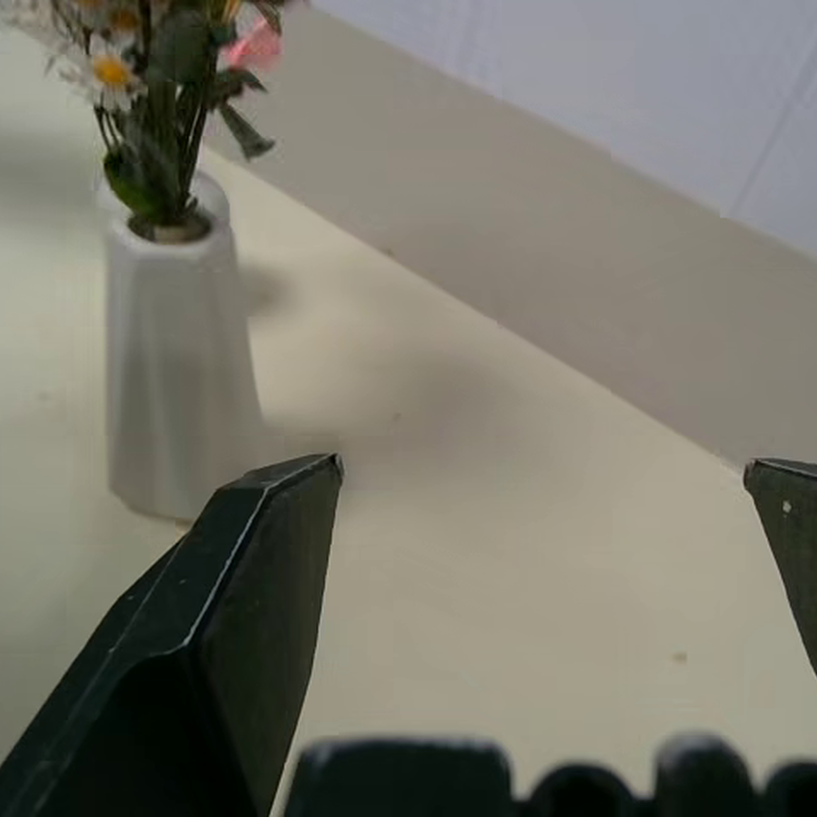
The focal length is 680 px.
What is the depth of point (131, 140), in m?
0.236
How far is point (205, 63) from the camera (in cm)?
23.3
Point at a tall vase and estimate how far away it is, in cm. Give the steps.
Location: (186, 424)
Opposite edges: (107, 367), (250, 362)
Span in the image = √((250 - 107)² + (367 - 362)²) = 143 px
Actual span ≈ 5.6 cm
Distance = focal length × actual span / span in the image = 680 × 5.6 / 143 = 26.6 cm
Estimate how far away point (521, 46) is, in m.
0.806
